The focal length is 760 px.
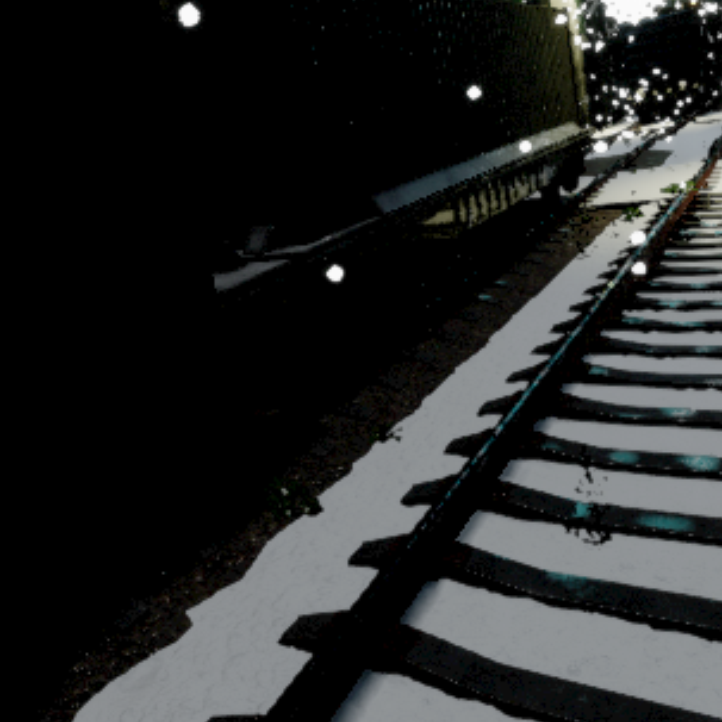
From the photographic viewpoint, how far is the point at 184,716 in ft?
12.2

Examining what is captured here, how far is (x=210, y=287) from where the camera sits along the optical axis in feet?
17.4

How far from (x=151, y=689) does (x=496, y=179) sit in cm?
958

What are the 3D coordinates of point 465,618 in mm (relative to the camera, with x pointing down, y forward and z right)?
(1227, 4132, 469)

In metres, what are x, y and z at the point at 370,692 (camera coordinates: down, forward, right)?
(1.43, 3.68, 0.00)

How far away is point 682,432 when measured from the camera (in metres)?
5.91

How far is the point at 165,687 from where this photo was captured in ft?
13.1

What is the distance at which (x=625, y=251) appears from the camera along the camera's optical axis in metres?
11.7

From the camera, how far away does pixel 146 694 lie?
3975 mm

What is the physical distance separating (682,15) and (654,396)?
117ft

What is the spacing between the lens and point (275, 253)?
6925mm

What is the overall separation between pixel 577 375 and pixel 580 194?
11.1 metres

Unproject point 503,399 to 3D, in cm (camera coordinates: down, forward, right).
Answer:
(25, 665, 111)

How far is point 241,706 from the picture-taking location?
12.2 feet

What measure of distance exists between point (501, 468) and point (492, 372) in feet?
7.99

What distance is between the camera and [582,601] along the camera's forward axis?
162 inches

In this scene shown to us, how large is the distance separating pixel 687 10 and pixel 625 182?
22072 mm

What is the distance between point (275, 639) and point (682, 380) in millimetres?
4112
